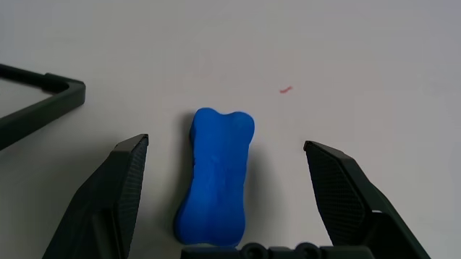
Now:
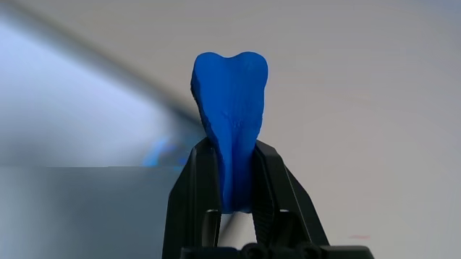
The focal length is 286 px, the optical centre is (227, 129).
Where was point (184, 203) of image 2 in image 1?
on the gripper
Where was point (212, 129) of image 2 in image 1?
moved
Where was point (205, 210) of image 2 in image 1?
on the gripper
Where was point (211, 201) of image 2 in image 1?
on the gripper
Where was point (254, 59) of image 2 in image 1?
moved
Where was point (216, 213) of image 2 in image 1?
on the gripper
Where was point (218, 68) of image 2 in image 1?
moved
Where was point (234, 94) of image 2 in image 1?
moved
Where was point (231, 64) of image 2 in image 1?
moved
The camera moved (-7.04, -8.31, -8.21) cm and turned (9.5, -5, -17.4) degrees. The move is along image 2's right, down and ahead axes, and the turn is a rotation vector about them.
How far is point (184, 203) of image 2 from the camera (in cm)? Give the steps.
In image 1: it moves with the camera, so can't triangulate
Depth by eye ≈ 8.8 cm
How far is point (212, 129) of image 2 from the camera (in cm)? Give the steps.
In image 1: it moved, so can't triangulate
Depth by eye ≈ 11.7 cm
